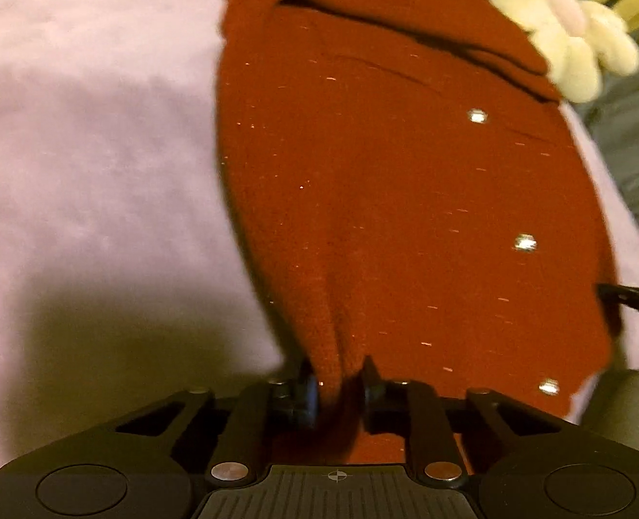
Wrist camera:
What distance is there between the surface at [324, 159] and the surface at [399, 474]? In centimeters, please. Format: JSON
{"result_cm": 13.2}

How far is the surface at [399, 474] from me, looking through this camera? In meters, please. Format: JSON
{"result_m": 0.058}

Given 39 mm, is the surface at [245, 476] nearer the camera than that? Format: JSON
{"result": false}

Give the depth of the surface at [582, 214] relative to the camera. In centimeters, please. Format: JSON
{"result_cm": 30.8}

